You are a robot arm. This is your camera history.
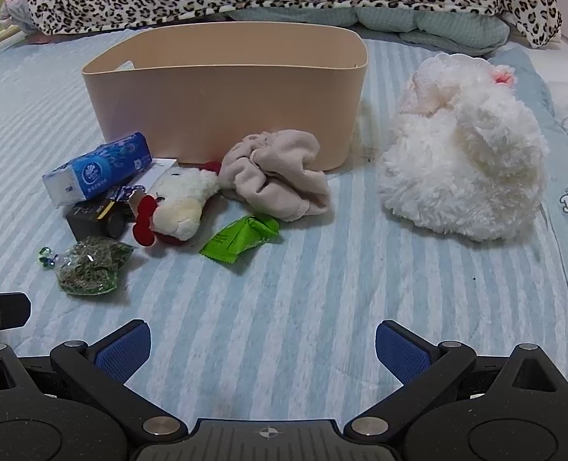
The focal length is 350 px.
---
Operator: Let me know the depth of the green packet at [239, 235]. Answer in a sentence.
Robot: The camera is 26.8 centimetres from the green packet at [239, 235].
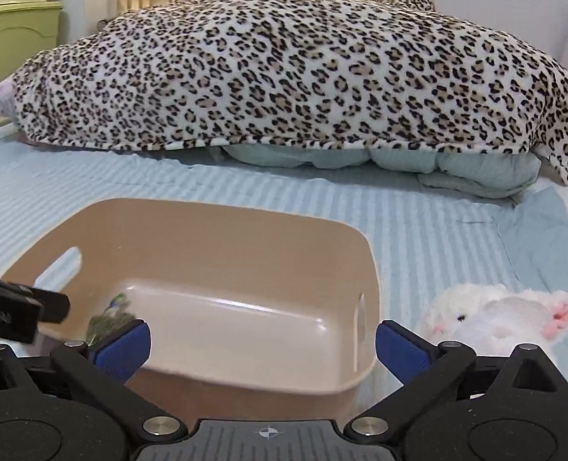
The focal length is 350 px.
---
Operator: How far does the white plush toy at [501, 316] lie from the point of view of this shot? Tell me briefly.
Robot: Looks like 20.7 centimetres.
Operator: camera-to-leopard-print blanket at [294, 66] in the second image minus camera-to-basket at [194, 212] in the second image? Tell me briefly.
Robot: by 22.7 centimetres
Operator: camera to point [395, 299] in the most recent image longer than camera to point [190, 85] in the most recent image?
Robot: No
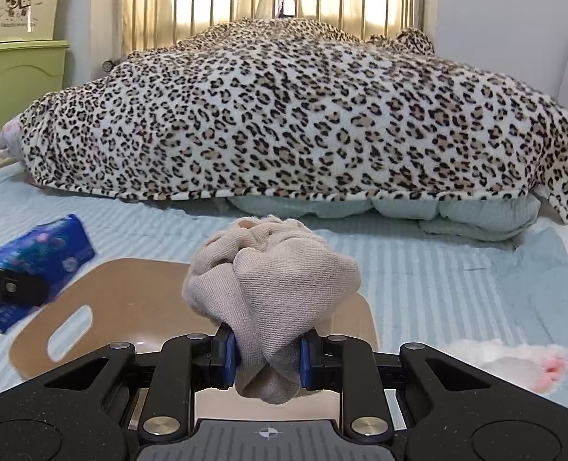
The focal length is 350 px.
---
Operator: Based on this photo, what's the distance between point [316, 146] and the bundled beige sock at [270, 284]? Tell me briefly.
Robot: Roughly 54.8 centimetres.
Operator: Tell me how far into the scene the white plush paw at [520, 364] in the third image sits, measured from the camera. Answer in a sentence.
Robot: The depth is 21.1 centimetres.
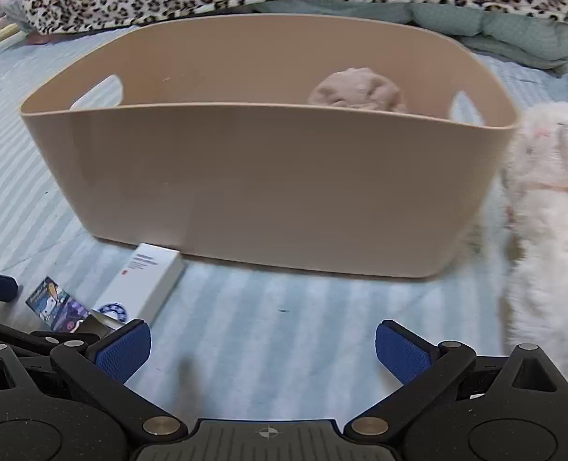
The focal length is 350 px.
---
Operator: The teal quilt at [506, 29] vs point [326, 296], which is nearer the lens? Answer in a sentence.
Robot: Point [326, 296] sits closer.
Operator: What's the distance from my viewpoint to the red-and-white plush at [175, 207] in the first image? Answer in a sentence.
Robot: The red-and-white plush at [175, 207] in the first image sits about 25.9 centimetres away.
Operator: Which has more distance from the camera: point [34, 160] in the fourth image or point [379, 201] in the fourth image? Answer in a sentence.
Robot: It's point [34, 160] in the fourth image.
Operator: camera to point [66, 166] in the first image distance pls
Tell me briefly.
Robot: Estimated at 25.6 centimetres.
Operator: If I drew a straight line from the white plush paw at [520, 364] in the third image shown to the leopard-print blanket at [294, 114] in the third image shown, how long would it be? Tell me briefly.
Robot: Around 53.6 centimetres.
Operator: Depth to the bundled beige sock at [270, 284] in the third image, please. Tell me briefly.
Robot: Depth: 10.5 centimetres.
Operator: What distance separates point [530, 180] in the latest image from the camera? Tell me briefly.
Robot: Maybe 19.5 centimetres.
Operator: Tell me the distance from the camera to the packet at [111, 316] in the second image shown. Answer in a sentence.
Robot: I'd say 34.0 centimetres.
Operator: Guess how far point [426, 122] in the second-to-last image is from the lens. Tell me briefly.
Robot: Around 57.9 centimetres.
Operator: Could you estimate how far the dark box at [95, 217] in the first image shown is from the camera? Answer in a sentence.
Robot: Its depth is about 26.5 centimetres.
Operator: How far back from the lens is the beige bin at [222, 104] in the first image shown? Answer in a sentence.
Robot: The depth is 29.7 centimetres.
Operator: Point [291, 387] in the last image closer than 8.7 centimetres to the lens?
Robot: No
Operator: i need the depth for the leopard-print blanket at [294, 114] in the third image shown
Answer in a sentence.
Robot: I'd estimate 61.7 centimetres.
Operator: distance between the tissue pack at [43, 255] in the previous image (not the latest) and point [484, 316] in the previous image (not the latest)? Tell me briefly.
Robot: Around 53.7 centimetres, point to point.
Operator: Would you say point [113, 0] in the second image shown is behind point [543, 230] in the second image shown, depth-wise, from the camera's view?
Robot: Yes
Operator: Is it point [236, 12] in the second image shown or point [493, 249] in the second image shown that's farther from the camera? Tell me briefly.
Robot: Looks like point [236, 12] in the second image shown.
